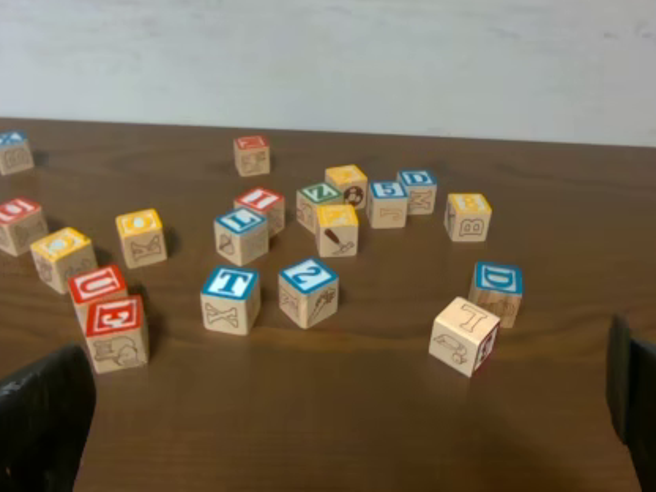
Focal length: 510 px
the pale wooden cube at x=465, y=327 how wide 37 mm
distance from camera to the pale wooden cube at x=465, y=327? 305 mm
